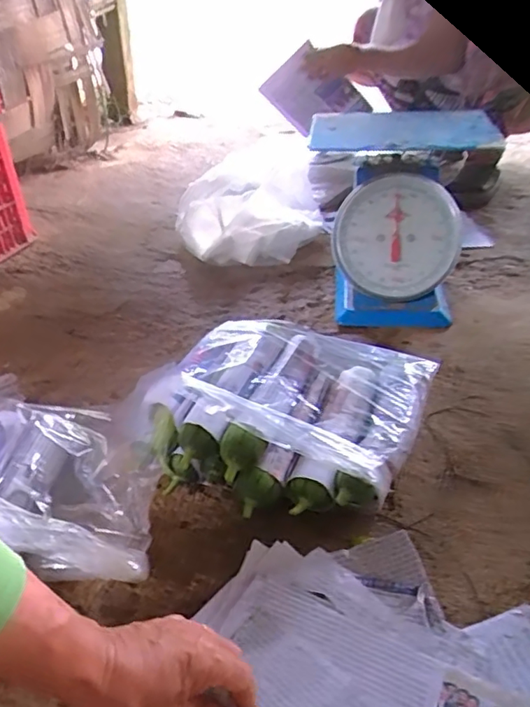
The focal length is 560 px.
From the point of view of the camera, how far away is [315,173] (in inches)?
60.67

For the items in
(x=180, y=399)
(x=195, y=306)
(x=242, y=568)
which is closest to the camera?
(x=242, y=568)

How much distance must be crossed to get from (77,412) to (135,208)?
3.046ft

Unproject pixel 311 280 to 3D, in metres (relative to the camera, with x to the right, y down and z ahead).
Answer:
(0.090, -0.141, 1.087)

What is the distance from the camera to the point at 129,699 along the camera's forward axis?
0.365 meters

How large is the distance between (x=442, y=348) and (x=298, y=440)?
1.217 ft

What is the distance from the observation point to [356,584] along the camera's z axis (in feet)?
1.851

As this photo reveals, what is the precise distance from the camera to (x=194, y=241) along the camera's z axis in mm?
1208

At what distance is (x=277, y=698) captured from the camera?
1.585 ft

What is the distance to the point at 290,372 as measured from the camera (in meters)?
0.714

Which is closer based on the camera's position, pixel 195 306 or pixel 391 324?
pixel 391 324

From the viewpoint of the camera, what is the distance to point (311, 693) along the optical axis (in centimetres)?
48.5

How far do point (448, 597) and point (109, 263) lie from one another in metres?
0.976

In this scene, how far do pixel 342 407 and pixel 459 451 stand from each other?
0.519 feet

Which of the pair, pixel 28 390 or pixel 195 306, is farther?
pixel 195 306

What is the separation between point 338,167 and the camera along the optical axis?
143.6 centimetres

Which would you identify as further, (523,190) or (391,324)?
(523,190)

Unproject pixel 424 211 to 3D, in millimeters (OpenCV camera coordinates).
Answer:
(260, -233, 920)

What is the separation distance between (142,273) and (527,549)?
0.891m

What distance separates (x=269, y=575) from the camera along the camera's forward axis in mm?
573

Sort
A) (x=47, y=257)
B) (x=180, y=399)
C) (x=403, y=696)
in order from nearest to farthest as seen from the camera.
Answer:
(x=403, y=696)
(x=180, y=399)
(x=47, y=257)

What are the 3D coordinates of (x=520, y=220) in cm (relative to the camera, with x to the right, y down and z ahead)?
(58.0, -30.2, 127.5)

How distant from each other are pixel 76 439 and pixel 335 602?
13.95 inches
